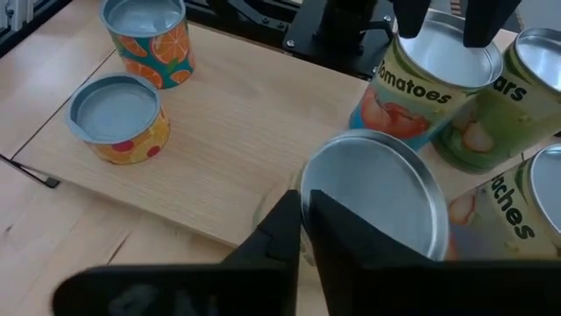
State the gripper-frame displacement from the fingertips to the blue-grey lid located at <114, 109>. Answer in a sentence.
The blue-grey lid located at <114, 109> is 13.7 cm left, 1.6 cm up and 11.6 cm forward.

In a straight line, how far is the can located at <433, 73> from the fingertips? Tell me briefly.
11.8 cm in a straight line.

